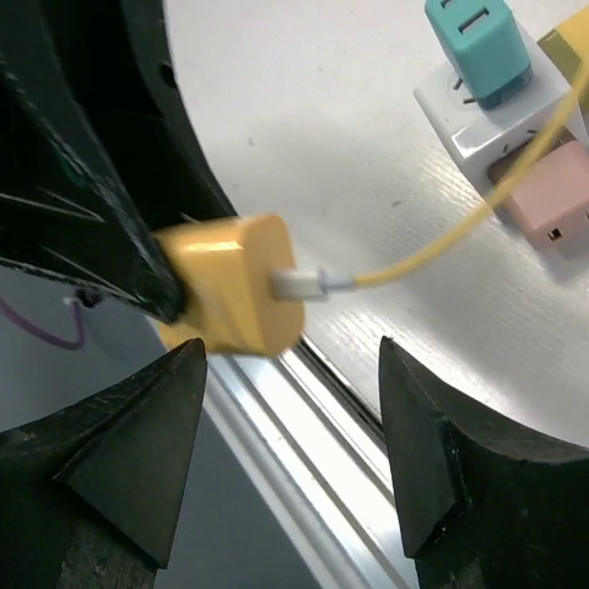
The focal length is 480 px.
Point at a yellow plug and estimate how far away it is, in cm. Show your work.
Pixel: (227, 258)
Edge pixels: (226, 219), (233, 353)
Span in pixels = √((233 - 226)² + (353 - 219)²) = 134 px
Actual span ≈ 4.0 cm
Distance from the camera = focal length × actual span / span in pixels = 480 × 4.0 / 134 = 14.3 cm
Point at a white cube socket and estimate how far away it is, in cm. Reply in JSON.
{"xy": [477, 138], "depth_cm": 23.1}
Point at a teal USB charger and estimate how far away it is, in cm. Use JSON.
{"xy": [477, 33], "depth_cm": 19.1}
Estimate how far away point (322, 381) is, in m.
0.322
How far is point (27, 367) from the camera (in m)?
0.576
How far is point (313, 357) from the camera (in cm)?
33.2
